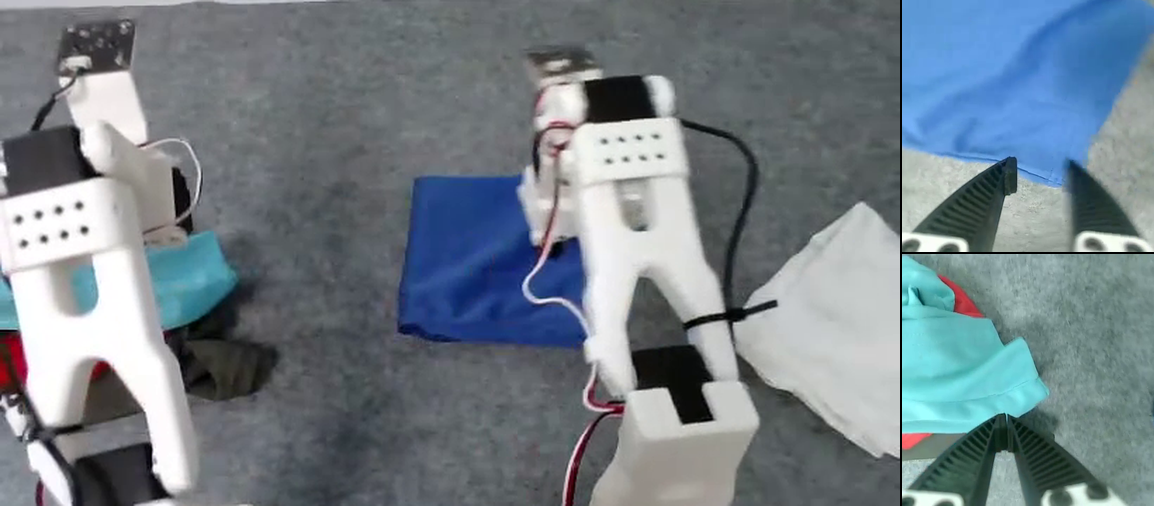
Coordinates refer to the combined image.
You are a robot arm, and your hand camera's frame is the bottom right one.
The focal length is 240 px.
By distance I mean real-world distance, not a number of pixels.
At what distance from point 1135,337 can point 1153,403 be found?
0.239 ft

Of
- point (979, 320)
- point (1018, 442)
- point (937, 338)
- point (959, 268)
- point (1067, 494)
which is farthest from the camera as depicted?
point (959, 268)

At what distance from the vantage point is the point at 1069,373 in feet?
0.821

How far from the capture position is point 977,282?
0.773 feet

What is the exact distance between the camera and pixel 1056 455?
0.315ft

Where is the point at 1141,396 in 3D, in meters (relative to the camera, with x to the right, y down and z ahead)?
(0.120, 0.017, 0.256)

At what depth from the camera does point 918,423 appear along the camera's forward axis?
17.9 centimetres

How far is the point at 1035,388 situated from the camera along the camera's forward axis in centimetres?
19.2

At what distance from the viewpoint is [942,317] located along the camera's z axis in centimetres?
16.5

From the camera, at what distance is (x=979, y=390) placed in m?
0.181

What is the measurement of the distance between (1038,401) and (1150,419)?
0.461ft

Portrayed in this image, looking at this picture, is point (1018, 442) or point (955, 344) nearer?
point (1018, 442)

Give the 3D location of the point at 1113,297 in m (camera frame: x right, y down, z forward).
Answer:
(0.086, -0.082, 0.242)

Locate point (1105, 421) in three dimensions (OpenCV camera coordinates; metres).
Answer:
(0.083, 0.045, 0.259)

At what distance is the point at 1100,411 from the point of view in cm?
25.7

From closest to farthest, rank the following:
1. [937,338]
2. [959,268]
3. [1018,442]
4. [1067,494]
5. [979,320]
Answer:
[1067,494] → [1018,442] → [937,338] → [979,320] → [959,268]

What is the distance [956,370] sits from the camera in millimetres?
174

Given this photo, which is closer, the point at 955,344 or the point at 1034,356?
the point at 955,344

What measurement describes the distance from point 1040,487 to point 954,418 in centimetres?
11.2

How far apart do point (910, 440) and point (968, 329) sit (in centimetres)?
12.2

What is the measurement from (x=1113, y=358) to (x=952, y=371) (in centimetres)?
16.5

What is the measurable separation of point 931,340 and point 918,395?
0.122 ft

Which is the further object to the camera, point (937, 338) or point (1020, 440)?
point (937, 338)
